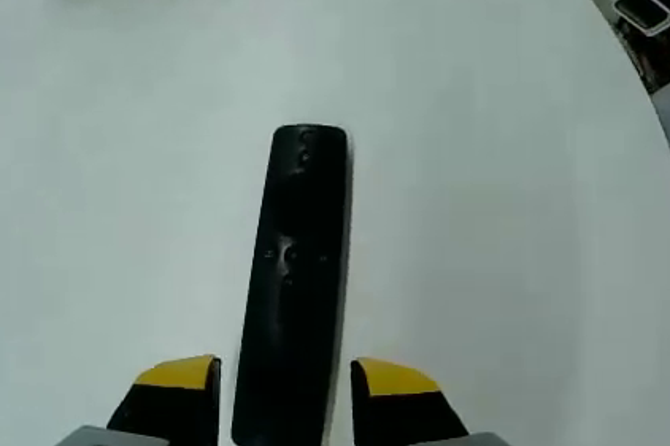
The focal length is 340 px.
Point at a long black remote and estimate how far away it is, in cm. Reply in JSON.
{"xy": [291, 322], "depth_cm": 12.9}
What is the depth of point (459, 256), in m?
0.145
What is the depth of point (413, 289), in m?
0.141
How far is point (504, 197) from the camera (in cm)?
15.3
